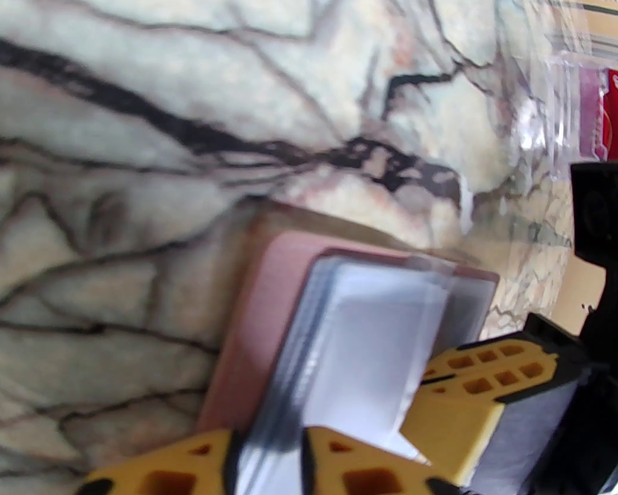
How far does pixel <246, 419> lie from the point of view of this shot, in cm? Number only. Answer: 8.7
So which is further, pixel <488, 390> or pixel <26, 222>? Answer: pixel <488, 390>
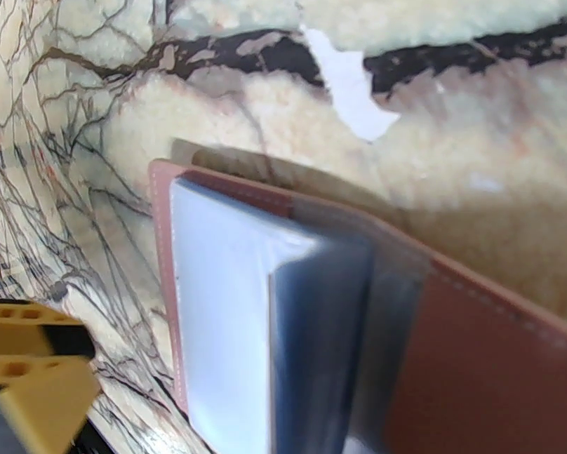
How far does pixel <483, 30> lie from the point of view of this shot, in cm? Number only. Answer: 7.3
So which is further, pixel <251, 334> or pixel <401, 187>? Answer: pixel <251, 334>
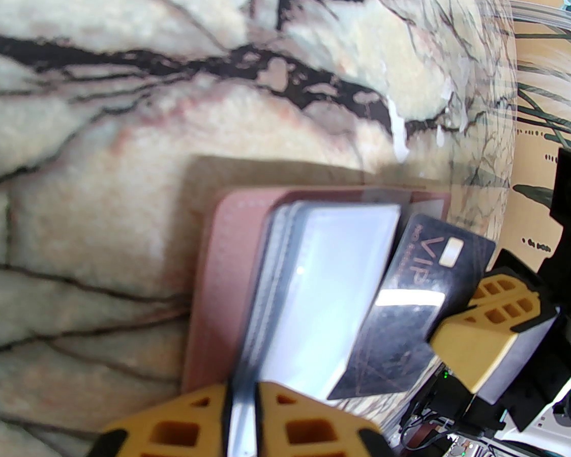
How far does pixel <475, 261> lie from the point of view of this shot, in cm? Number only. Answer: 12.4
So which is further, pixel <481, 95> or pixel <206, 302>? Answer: pixel <481, 95>
